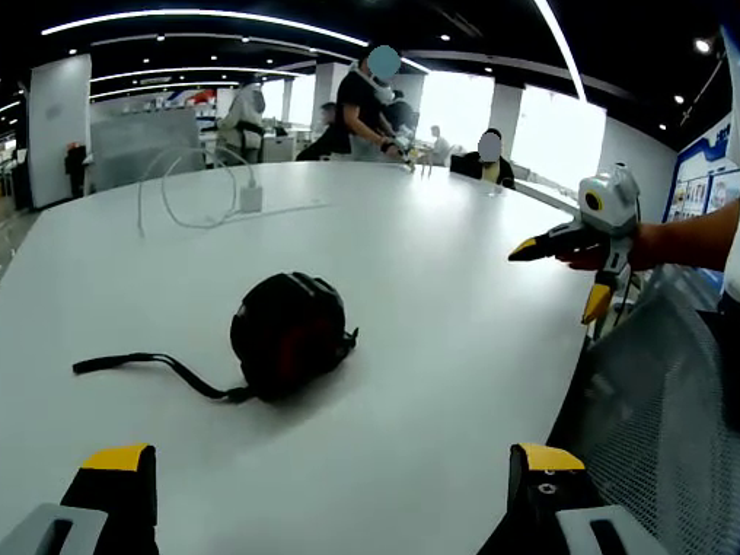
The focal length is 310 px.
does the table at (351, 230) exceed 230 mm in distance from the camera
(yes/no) Yes.
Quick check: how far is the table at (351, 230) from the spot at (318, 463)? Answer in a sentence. The distance separating the table at (351, 230) and the spot at (318, 463) is roughly 455 mm.
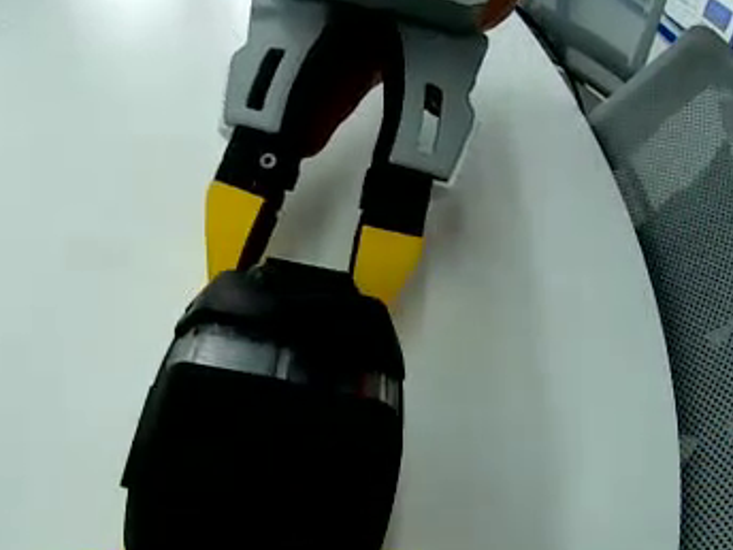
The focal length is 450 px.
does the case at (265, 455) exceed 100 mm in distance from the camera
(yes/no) No.
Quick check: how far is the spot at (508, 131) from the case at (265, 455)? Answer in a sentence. The distance separating the spot at (508, 131) and the case at (265, 455) is roughly 297 mm.
